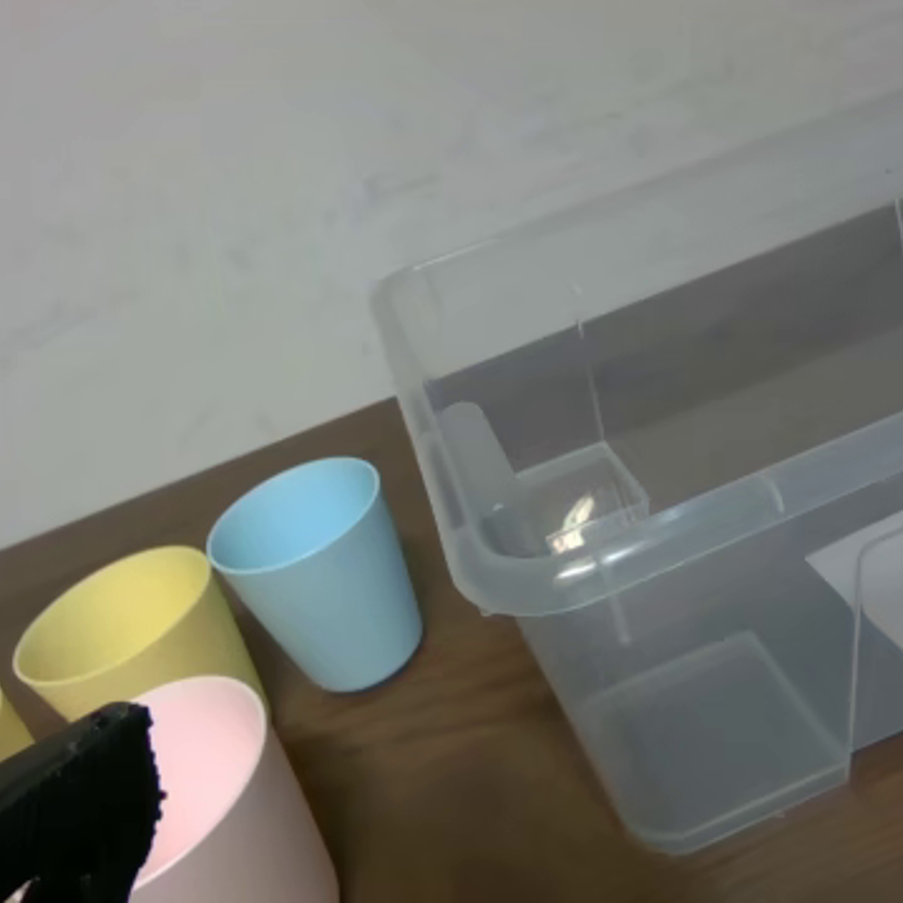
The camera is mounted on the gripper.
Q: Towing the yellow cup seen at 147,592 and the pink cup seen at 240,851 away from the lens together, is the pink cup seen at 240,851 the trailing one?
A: yes
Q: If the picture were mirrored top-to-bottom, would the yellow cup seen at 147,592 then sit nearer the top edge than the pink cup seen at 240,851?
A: no
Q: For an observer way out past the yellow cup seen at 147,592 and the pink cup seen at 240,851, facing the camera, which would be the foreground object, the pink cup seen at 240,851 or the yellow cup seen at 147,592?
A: the yellow cup
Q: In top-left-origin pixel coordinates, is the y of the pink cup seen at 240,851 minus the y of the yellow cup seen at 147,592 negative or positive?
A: positive
